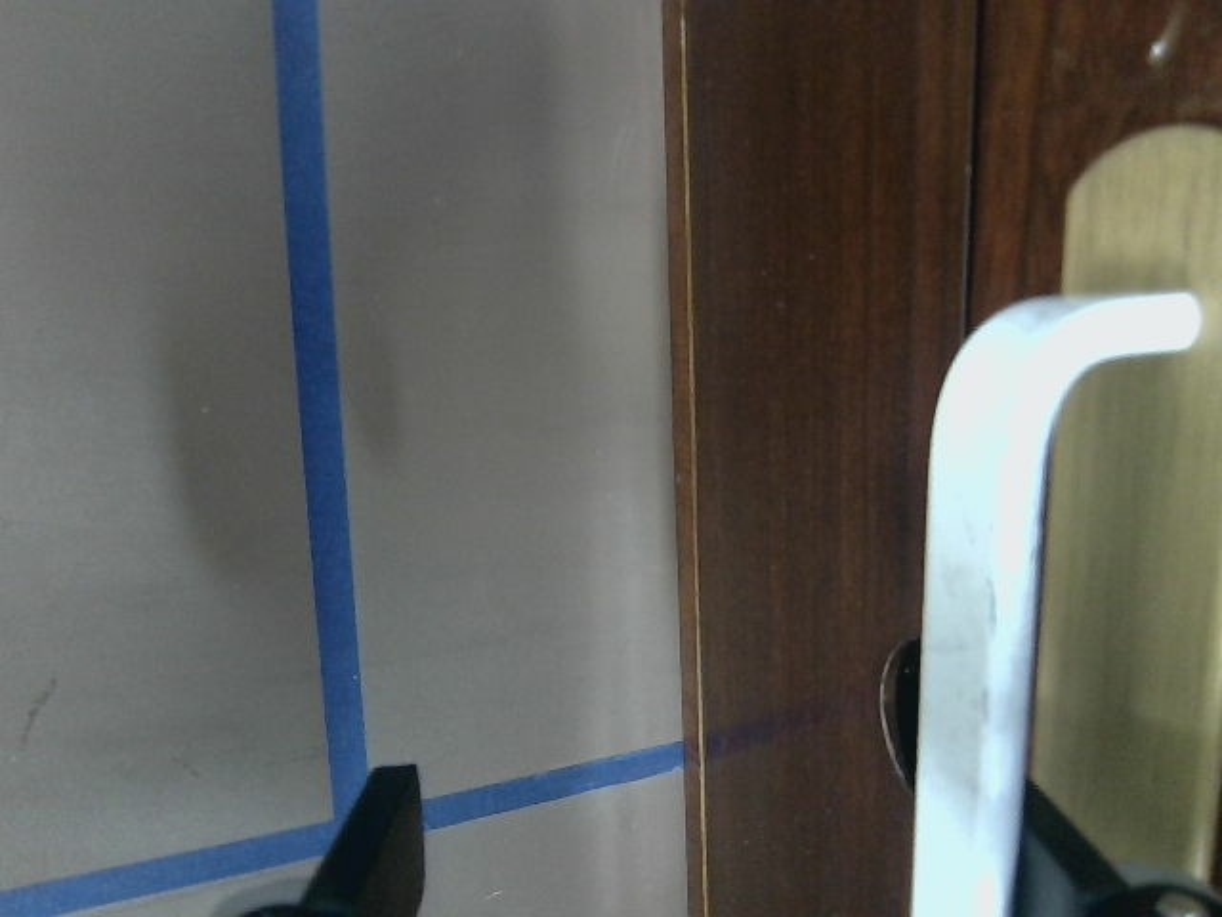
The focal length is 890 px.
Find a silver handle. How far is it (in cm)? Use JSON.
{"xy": [986, 574], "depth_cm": 10.6}
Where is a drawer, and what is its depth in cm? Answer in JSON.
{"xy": [1033, 77], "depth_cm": 14.5}
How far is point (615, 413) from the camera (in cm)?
26.1
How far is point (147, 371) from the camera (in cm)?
20.9
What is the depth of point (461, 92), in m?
0.227
